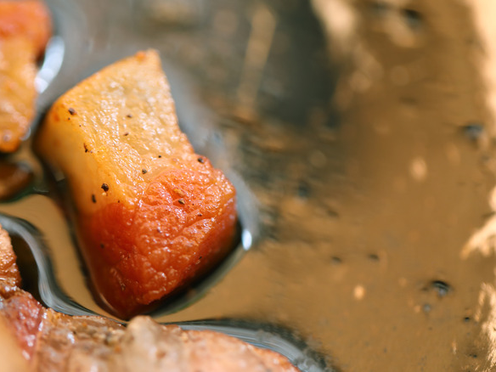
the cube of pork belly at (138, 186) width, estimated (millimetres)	13
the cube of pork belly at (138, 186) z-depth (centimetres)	8.0
